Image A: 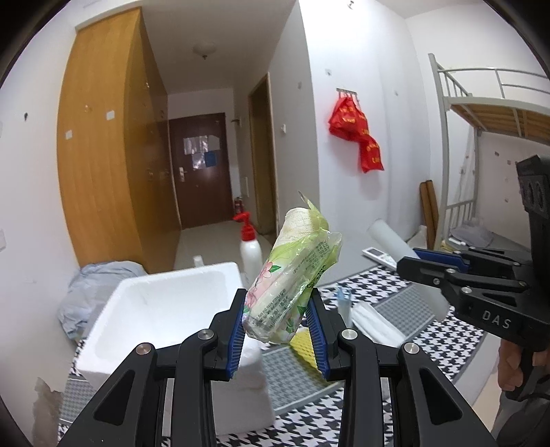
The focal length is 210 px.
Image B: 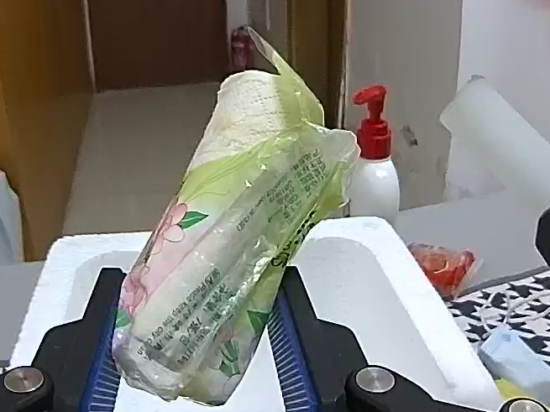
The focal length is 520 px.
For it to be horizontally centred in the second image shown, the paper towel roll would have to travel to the left.
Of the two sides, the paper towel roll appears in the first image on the right.
